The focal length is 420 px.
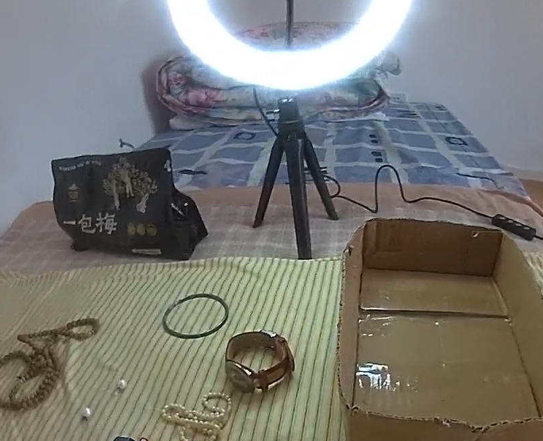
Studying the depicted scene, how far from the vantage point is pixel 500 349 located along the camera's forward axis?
32.2cm

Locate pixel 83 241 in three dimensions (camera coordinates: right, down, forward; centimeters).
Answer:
(-28.6, 2.0, 59.2)

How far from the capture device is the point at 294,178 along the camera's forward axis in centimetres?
50.9

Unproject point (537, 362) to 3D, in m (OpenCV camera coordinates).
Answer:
(0.222, 0.108, 0.281)

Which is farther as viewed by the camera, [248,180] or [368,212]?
[248,180]

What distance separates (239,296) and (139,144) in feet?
3.205

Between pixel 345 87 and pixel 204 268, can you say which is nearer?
pixel 204 268

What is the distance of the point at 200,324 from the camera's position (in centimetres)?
41.1

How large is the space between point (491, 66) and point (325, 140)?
0.991 metres

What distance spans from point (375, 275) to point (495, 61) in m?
1.527

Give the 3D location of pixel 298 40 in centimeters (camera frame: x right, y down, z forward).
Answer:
(6.7, -54.7, 116.7)

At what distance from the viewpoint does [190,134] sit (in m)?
1.259

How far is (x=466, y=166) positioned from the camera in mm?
868

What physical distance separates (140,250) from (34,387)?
24.5 centimetres

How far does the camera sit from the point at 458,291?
404mm

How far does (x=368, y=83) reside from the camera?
1209mm

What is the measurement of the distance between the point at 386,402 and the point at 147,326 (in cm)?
25.6

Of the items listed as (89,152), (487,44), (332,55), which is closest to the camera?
(332,55)

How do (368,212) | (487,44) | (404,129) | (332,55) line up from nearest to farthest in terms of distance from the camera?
(332,55) → (368,212) → (404,129) → (487,44)

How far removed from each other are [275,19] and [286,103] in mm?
1275

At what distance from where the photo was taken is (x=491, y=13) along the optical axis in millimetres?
1404

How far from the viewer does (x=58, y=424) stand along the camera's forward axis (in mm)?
302
